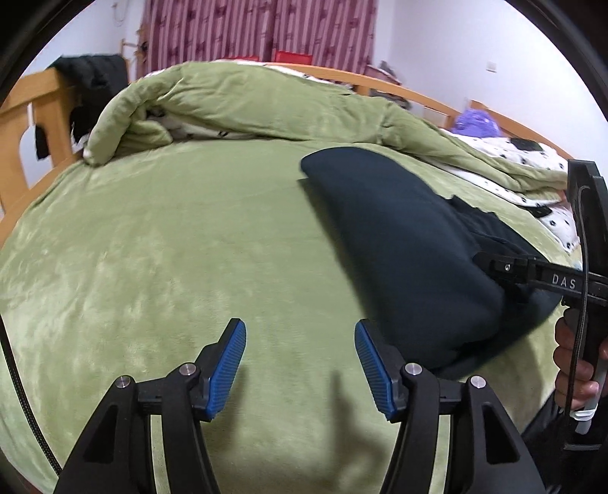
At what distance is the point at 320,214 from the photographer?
1.008 ft

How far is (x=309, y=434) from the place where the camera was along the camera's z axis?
0.394 ft

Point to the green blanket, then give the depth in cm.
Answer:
[170, 246], 23.2 cm

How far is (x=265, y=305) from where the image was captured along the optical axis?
7.58 inches

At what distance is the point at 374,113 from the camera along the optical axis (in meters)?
0.61

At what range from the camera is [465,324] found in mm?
136

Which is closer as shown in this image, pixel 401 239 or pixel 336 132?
pixel 401 239

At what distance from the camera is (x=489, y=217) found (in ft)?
1.08

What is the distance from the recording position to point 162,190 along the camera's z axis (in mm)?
323

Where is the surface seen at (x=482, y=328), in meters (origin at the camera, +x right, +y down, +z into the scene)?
(0.136, 0.048, 0.131)

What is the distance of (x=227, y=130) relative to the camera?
1.754ft

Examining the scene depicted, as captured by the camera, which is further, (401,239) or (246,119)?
(246,119)

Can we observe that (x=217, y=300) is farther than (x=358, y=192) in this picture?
No

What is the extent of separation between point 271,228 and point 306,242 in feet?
0.15

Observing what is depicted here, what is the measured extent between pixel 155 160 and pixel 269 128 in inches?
12.07

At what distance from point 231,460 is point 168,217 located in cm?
28.1

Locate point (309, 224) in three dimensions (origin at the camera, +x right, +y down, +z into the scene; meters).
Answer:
(0.011, -0.049, 0.286)

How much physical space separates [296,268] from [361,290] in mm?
67
